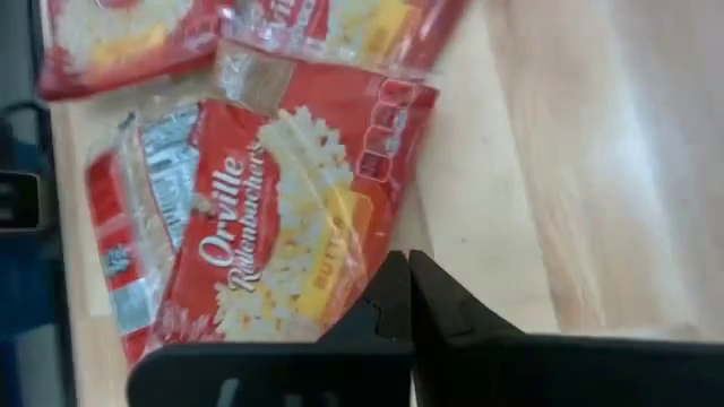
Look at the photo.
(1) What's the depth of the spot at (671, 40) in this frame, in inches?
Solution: 5.1 inches
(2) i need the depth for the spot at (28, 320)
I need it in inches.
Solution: 10.8 inches
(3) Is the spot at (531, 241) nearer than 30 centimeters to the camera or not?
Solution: Yes
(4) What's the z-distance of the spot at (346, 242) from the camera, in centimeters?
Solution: 15.9 centimeters
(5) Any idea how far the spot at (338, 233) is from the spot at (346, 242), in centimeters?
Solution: 0.5 centimeters
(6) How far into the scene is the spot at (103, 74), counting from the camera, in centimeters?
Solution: 22.4 centimeters
